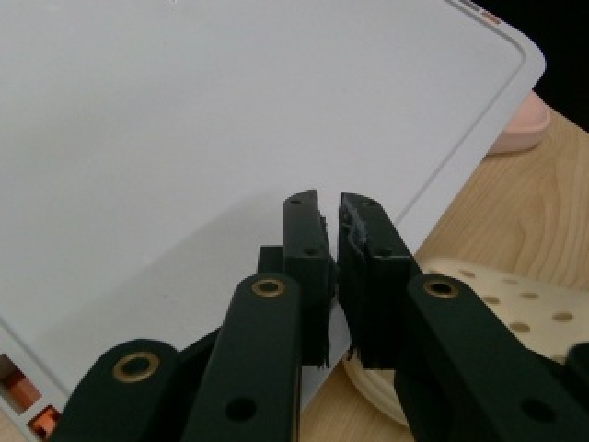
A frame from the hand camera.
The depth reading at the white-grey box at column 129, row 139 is eleven centimetres.
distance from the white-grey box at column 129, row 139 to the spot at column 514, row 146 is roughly forty-one centimetres
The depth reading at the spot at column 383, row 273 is eight centimetres.
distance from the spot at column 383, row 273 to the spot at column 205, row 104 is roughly eight centimetres
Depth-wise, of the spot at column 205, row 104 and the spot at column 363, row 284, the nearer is the spot at column 363, row 284.
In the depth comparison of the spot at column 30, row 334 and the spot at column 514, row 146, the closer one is the spot at column 30, row 334.
